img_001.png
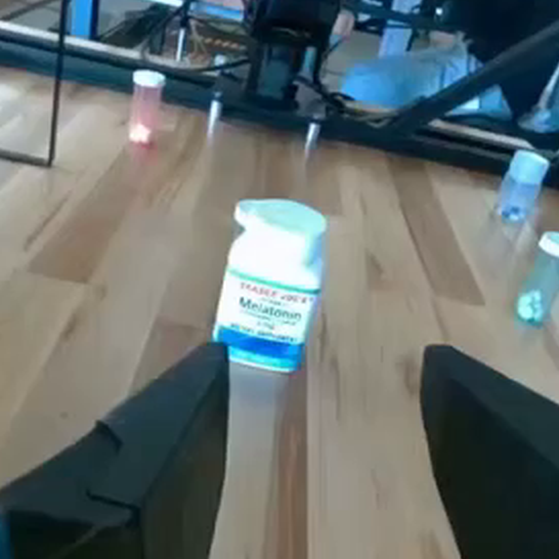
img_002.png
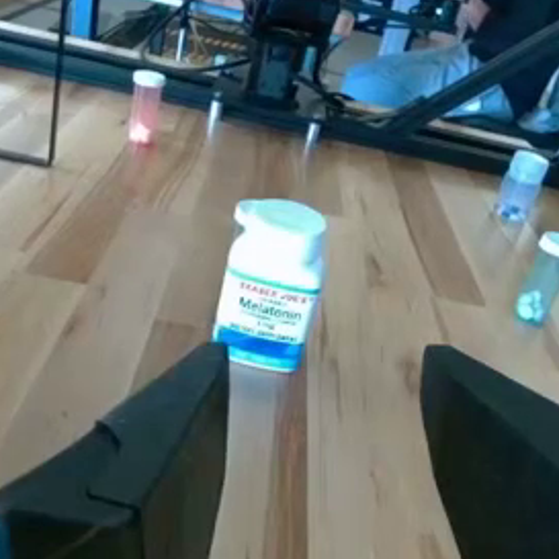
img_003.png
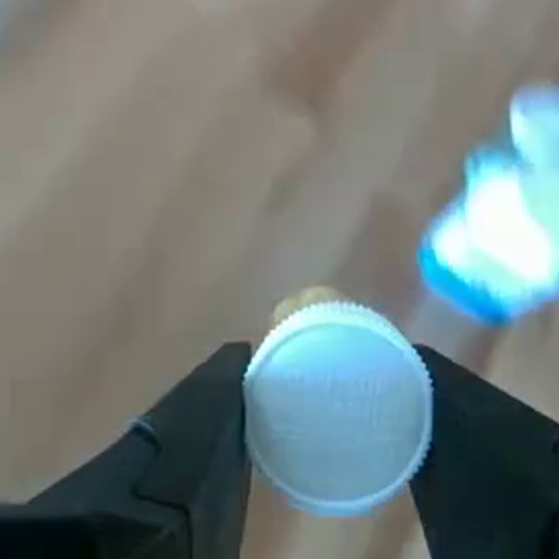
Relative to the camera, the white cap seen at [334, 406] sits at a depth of 0.088 metres.
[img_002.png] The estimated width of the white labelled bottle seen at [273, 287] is 0.050 metres.
